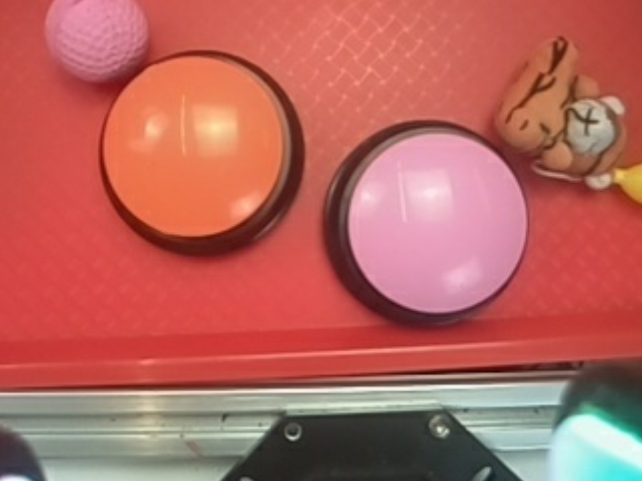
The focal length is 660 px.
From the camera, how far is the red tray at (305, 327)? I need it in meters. 0.286 meters
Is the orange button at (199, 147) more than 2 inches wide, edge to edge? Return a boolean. true
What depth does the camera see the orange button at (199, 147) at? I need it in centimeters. 25.9 centimeters
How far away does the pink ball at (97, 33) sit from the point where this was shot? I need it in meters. 0.256 meters
